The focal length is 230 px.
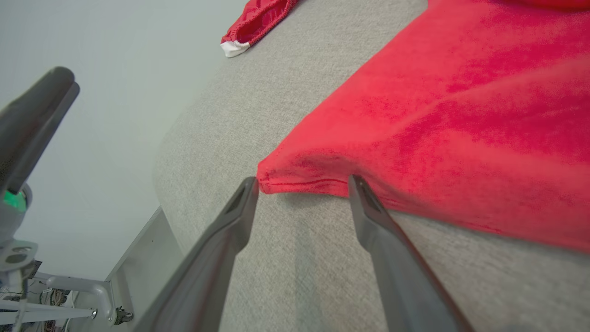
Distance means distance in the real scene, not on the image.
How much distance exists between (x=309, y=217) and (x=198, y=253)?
0.241ft

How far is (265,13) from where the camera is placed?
0.305 metres

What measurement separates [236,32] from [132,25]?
475 mm

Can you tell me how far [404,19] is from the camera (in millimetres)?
156

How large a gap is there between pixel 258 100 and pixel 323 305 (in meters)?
0.183

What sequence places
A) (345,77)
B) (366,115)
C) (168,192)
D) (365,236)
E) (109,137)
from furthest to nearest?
1. (109,137)
2. (168,192)
3. (345,77)
4. (366,115)
5. (365,236)

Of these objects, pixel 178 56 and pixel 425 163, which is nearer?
pixel 425 163

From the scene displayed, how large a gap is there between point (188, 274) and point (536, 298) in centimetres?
11.5

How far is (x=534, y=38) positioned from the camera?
9.2 cm

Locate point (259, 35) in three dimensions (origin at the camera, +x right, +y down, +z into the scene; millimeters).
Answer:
(-47, -178, 309)

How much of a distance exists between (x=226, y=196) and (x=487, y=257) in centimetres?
17.1

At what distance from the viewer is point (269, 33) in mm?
301

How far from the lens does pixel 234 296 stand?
14.4 centimetres

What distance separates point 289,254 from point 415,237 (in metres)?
0.067

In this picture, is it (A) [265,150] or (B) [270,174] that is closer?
(B) [270,174]

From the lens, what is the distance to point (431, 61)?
118mm

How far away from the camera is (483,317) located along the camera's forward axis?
0.261ft

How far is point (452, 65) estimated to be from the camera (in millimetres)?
110

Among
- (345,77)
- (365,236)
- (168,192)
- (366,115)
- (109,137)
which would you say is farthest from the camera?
(109,137)

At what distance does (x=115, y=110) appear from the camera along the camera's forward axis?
60.6 centimetres

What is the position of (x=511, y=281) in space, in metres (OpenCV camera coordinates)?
(0.080, 0.043, 0.079)

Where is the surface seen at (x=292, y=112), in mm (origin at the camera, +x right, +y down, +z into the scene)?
(-2, -42, 182)

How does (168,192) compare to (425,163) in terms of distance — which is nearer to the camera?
(425,163)
